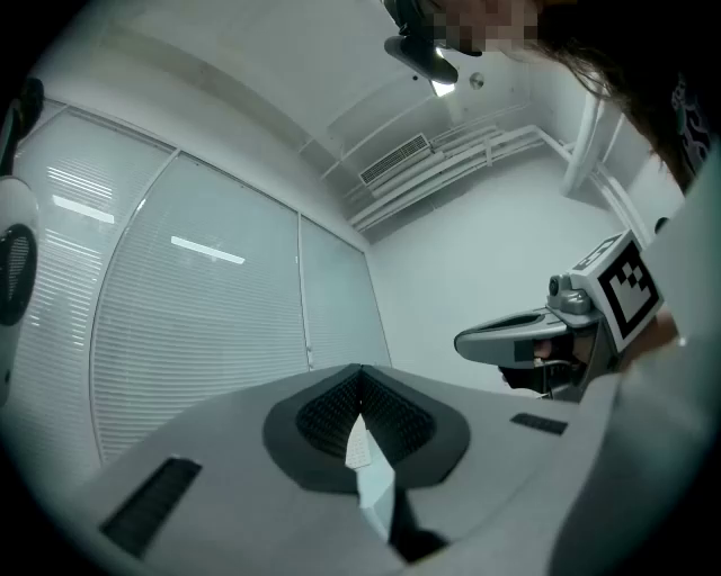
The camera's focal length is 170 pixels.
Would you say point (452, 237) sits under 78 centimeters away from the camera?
no
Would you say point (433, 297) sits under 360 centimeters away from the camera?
yes
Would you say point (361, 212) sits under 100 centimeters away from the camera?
no
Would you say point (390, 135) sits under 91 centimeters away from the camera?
no
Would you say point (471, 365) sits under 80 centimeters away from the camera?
no
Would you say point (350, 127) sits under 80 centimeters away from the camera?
no
